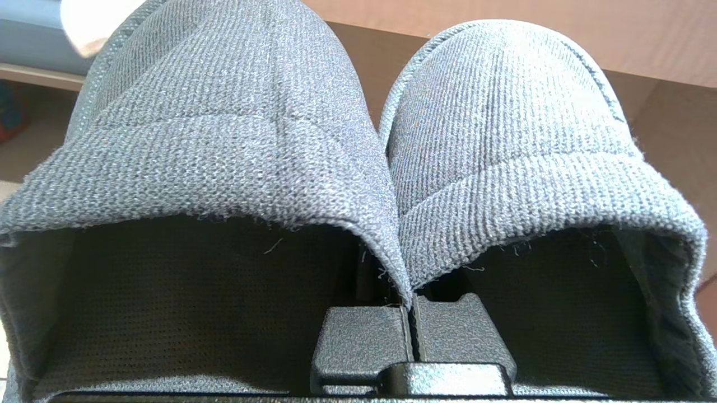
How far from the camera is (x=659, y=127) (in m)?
1.043

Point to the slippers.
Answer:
[358, 140]

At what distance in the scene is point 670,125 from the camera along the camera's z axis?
1006 millimetres

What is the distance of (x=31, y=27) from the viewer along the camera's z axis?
61.5 centimetres

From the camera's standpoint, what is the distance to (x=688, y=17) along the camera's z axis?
495mm

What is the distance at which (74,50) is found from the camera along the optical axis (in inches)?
25.01

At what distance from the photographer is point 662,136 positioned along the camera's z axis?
3.361 ft

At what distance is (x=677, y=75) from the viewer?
0.551m

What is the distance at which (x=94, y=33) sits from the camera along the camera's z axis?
1.961ft

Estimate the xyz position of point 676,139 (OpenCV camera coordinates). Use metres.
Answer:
(0.861, -0.172, 0.978)
